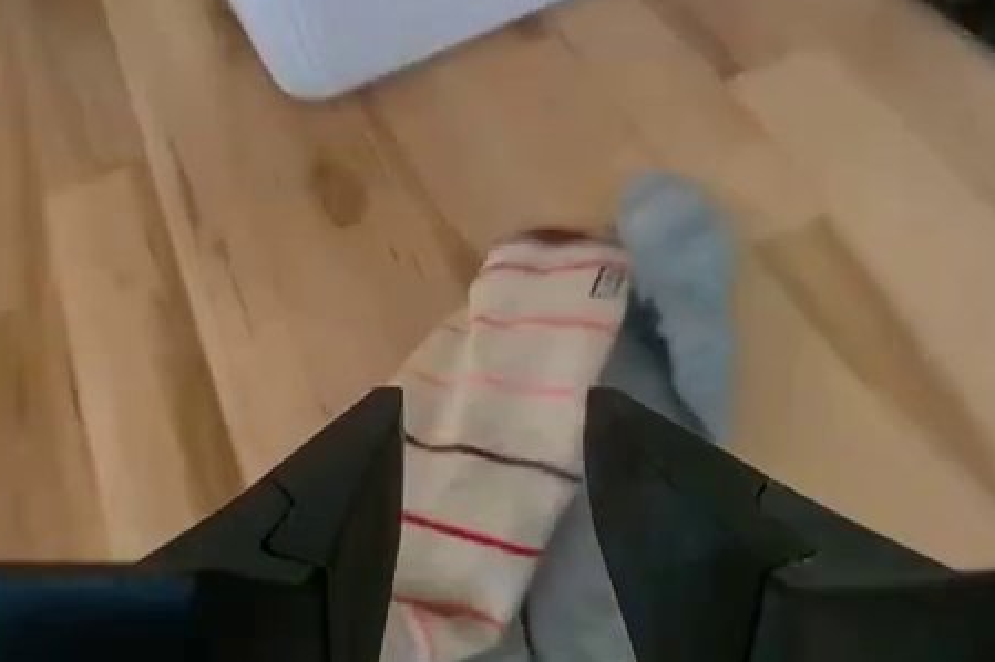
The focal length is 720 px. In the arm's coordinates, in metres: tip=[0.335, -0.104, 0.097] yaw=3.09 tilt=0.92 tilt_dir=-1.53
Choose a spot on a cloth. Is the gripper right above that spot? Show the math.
Cloth: at (552, 647)
Where the gripper would land: (521, 560)
Error right in the picture ~ 0.007 m
Error up in the picture ~ -0.020 m
Picture right, in the arm's axes = (cos(yaw), sin(yaw)) = (cos(3.09), sin(3.09)) = (-0.999, 0.052)
Picture up, in the arm's axes = (-sin(yaw), cos(yaw)) = (-0.052, -0.999)
Move = error right * picture right + error up * picture up = 0.007 * (-0.999, 0.052) + (-0.020) * (-0.052, -0.999) = (-0.006, 0.020) m
Target = tip + move = (0.335, -0.104) + (-0.006, 0.020) = (0.329, -0.084) m
Distance to move = sqrt((-0.006)**2 + 0.020**2) = 0.021 m
Lined up (within 0.02 m)? 0.021 >= 0.02, so no
